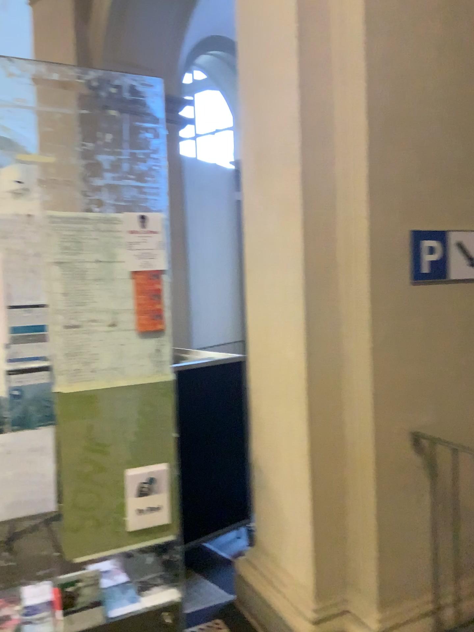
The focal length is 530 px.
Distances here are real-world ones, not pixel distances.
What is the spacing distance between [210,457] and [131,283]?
4.86ft

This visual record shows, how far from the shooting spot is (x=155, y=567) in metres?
2.22

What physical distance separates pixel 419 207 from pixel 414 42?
67 centimetres

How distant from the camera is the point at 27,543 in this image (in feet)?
10.9

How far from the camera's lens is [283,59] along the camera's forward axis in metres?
2.23

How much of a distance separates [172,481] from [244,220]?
118cm

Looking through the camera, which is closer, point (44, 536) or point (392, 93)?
point (392, 93)

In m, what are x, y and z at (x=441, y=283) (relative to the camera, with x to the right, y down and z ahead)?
(0.87, -0.11, 2.22)

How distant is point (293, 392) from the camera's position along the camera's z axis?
7.56 ft

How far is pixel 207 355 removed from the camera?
332cm

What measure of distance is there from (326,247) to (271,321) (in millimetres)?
456

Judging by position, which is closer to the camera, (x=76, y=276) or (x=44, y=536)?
(x=76, y=276)

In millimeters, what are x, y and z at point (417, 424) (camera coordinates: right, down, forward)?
(756, 482, 2191)

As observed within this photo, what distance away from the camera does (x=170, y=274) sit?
4.13 meters

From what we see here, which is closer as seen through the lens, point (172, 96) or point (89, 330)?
point (89, 330)

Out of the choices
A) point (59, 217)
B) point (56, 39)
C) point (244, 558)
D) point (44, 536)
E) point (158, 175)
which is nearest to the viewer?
point (59, 217)

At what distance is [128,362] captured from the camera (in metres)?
1.94

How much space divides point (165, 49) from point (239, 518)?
359cm

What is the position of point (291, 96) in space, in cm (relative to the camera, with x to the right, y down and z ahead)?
(23, -89, 221)

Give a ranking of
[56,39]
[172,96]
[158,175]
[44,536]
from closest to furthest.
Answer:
[158,175], [44,536], [56,39], [172,96]

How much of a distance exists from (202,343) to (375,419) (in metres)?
2.09

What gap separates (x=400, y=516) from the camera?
7.05 feet

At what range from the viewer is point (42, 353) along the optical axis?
5.94 ft
